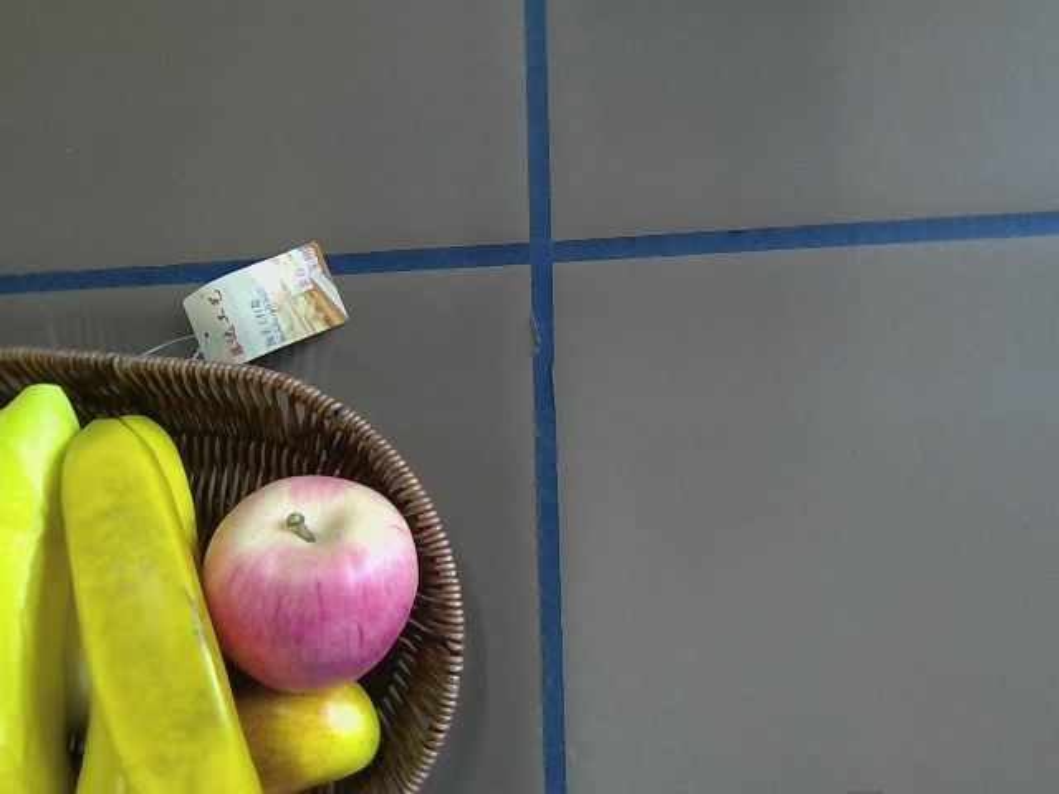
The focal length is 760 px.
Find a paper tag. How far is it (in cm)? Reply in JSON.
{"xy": [277, 301], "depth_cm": 36.5}
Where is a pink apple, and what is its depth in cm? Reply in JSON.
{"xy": [310, 571], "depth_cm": 27.9}
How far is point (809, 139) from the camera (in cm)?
34.0
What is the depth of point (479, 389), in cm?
35.9
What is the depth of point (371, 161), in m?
0.37
